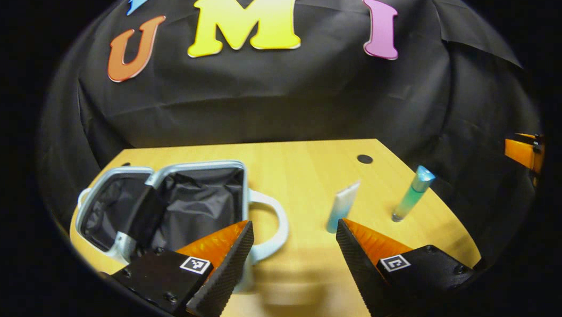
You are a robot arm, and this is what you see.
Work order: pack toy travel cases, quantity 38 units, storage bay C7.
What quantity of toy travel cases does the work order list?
The work order lists 38 units.
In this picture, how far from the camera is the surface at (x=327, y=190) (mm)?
Roughly 372 mm
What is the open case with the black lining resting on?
The open case is resting on the light wooden table.
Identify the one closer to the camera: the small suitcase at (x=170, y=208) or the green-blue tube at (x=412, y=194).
The green-blue tube
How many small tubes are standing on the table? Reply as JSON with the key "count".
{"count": 2}
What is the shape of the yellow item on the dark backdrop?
It is shaped like the capital letter M.
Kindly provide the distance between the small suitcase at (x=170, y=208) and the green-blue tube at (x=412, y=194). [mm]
Roughly 480 mm
